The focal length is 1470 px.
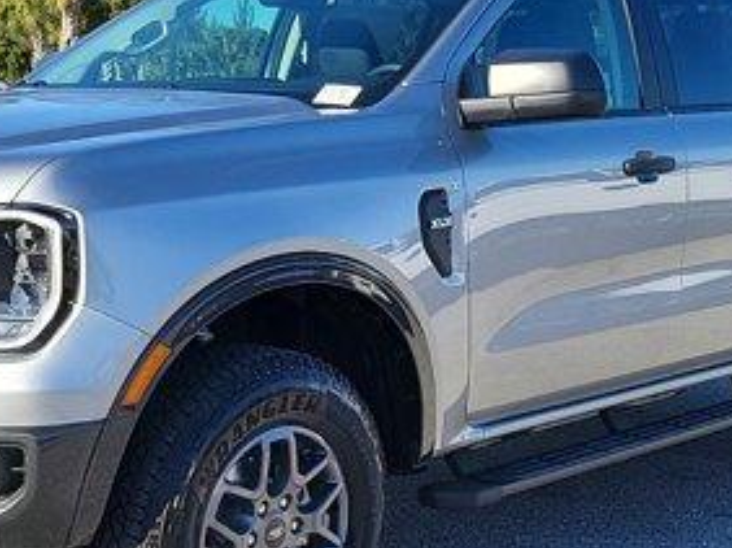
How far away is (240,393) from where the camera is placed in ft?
10.9

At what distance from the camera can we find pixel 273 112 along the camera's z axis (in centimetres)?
368

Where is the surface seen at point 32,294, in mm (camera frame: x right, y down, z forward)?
(-694, 43, 3034)

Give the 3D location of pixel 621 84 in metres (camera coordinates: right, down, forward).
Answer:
(0.79, -0.59, 4.63)

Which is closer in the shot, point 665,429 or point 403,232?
point 403,232

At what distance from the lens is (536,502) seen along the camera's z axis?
207 inches

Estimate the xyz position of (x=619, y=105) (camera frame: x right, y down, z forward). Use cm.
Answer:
(77, -52, 456)

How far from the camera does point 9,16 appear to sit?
4256cm

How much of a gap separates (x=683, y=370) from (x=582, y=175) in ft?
2.97

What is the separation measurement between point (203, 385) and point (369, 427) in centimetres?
51

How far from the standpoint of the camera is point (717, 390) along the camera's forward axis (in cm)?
706

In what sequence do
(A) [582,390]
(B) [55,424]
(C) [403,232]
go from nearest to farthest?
(B) [55,424], (C) [403,232], (A) [582,390]

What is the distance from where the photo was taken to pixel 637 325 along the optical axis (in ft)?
14.7

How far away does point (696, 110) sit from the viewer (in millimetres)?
4854

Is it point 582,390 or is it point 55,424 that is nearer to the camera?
point 55,424

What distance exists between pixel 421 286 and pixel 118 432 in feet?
3.19

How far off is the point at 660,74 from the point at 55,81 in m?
1.94

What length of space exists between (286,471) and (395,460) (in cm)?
54

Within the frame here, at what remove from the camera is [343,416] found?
140 inches

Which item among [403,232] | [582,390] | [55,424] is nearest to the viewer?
[55,424]

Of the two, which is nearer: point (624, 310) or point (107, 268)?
point (107, 268)

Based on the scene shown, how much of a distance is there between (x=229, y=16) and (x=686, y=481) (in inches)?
98.5

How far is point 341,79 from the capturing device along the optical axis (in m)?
4.02
